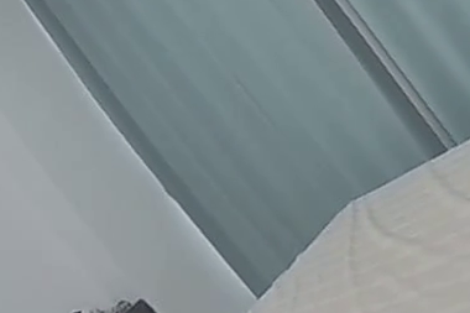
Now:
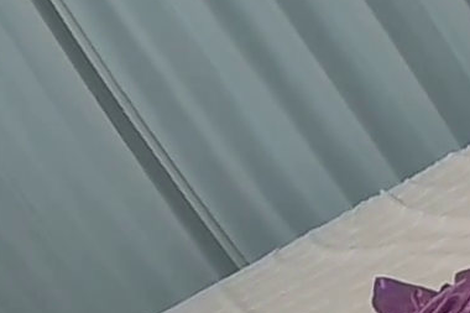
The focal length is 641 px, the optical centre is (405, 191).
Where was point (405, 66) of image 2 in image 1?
out of view
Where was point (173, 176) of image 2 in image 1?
[381, 58]
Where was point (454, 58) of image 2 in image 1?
out of view
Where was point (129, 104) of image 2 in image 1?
out of view
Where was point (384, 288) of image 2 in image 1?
out of view
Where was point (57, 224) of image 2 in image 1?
[270, 108]
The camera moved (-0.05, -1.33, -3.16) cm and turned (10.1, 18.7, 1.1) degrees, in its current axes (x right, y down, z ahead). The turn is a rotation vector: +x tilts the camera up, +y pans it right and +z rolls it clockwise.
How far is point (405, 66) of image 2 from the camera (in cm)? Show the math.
In image 1: out of view, so can't triangulate
Depth by eye ≈ 164.7 cm
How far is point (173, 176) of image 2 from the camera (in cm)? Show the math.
In image 1: (381, 58)
Lens distortion: too large to triangulate
Depth by eye ≈ 193.4 cm
